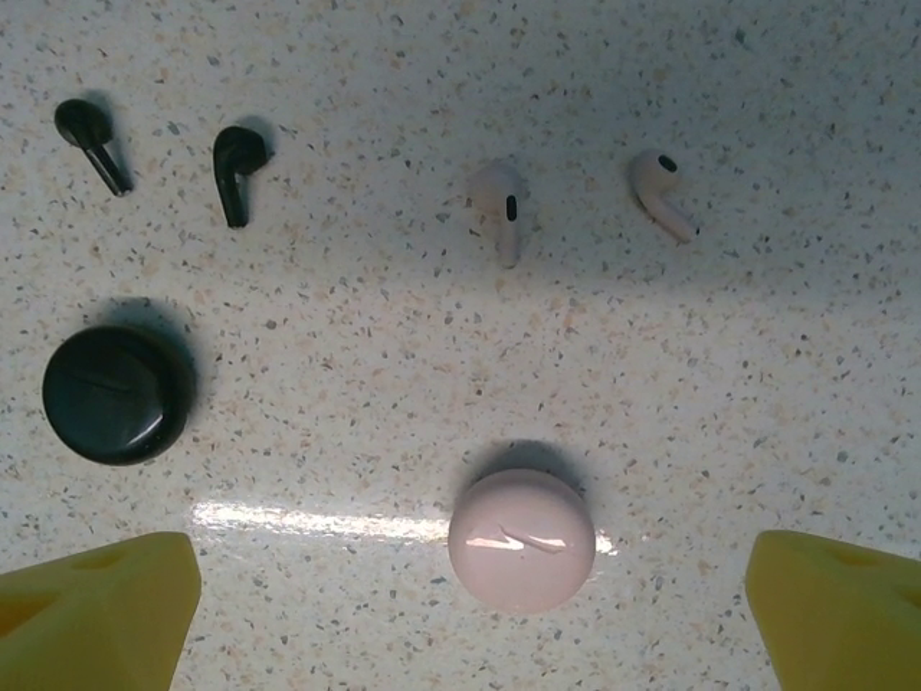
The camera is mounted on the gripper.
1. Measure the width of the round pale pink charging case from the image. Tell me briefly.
Approximately 0.048 meters.
